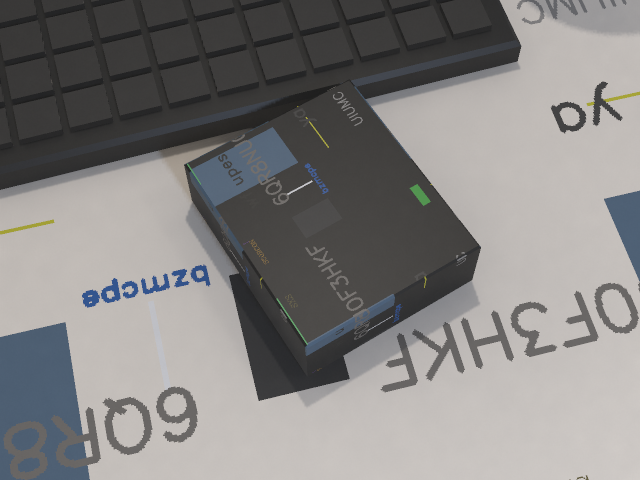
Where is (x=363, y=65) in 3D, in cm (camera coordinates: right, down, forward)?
(1.7, -6.8, 41.8)

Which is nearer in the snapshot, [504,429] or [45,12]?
[504,429]

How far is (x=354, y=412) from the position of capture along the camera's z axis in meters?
0.367

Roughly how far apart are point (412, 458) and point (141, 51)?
0.187 metres

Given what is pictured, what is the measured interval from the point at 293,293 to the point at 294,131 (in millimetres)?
64

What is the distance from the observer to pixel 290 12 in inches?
16.96

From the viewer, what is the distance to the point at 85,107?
40.6 centimetres

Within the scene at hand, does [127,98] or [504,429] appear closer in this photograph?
[504,429]

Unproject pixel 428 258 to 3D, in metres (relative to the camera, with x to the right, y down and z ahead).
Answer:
(0.037, 0.006, 0.364)

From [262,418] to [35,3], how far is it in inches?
7.66

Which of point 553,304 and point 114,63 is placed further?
point 114,63

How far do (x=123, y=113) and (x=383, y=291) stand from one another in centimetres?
12.4

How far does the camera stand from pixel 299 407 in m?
0.368

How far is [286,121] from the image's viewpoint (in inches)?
15.37

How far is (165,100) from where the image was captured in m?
0.411

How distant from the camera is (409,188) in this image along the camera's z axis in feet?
1.236

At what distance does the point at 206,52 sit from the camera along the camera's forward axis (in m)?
0.418
